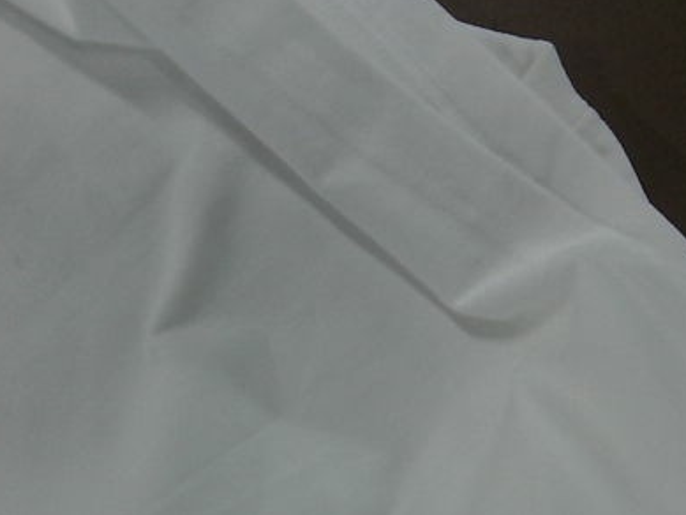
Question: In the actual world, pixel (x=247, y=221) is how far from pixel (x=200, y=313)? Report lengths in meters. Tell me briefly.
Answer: Pixel (x=247, y=221) and pixel (x=200, y=313) are 0.032 m apart.

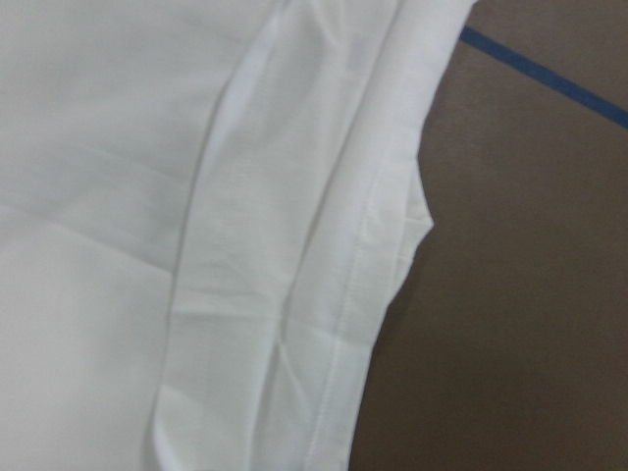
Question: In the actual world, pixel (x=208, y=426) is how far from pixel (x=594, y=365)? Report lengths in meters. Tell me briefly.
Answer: Pixel (x=208, y=426) and pixel (x=594, y=365) are 0.205 m apart.

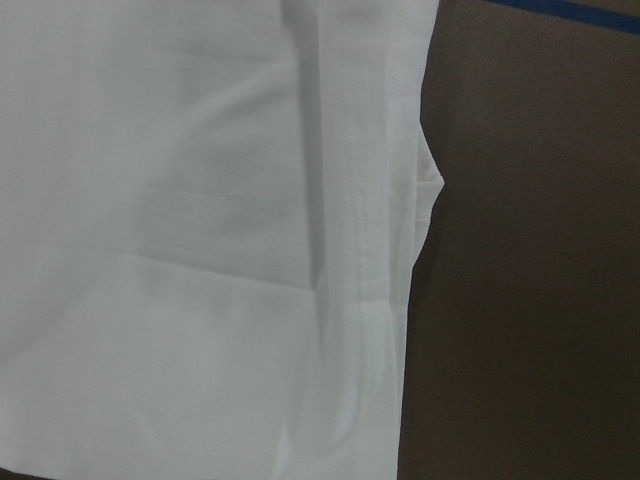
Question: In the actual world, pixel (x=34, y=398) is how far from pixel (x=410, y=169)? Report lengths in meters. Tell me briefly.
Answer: Pixel (x=34, y=398) and pixel (x=410, y=169) are 0.251 m apart.

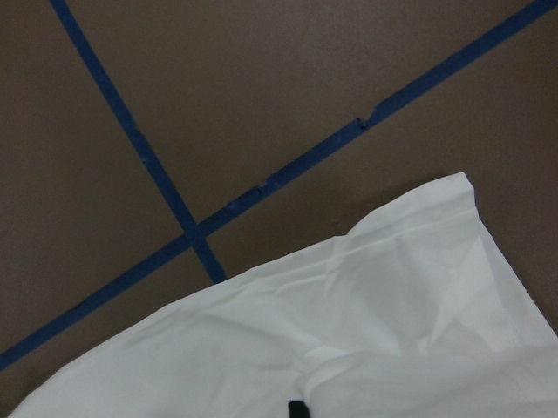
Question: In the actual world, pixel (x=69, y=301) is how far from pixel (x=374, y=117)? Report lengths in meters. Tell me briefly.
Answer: Pixel (x=69, y=301) and pixel (x=374, y=117) are 0.232 m apart.

